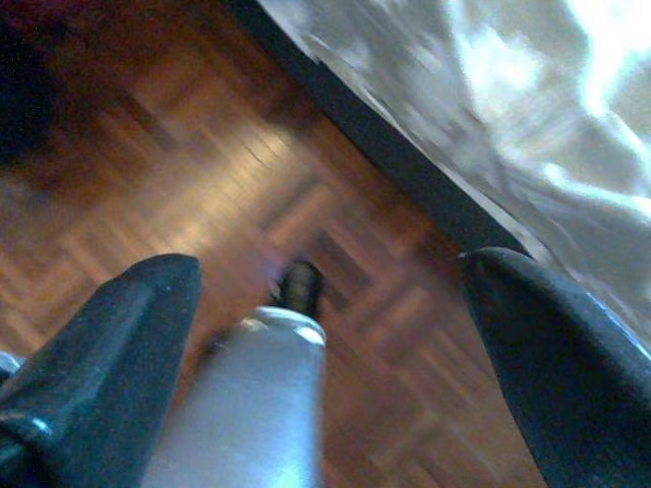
(1) Give me the range from the camera to the spot at (272, 147).
A: 236.3 cm B: 66.5 cm C: 35.3 cm D: 125.4 cm
Solution: B
(2) Which is closer to the camera if you compare the spot at (586, 206) and the spot at (433, 330)?
A: the spot at (586, 206) B: the spot at (433, 330)
Solution: A
(3) Guess how far the spot at (550, 350) is from the lens.
A: 7.0 cm B: 11.5 cm
Solution: A
(4) How far off is the spot at (294, 290) from whoever took this picture?
A: 22.8 cm B: 63.8 cm C: 106.8 cm D: 38.2 cm
Solution: B
(5) Estimate how far from the lens the spot at (411, 410) is.
A: 66.5 cm B: 114.7 cm
Solution: A
